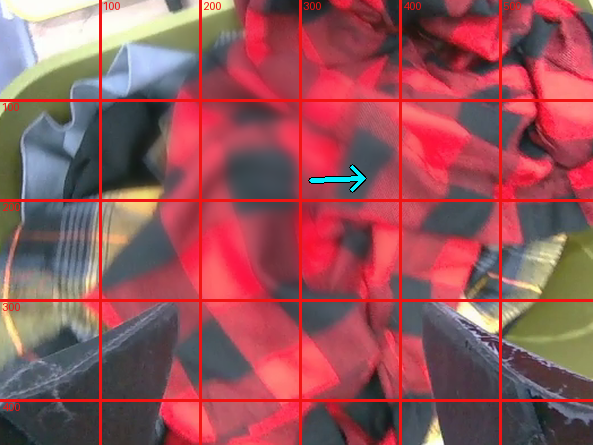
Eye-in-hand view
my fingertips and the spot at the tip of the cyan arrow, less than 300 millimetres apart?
yes
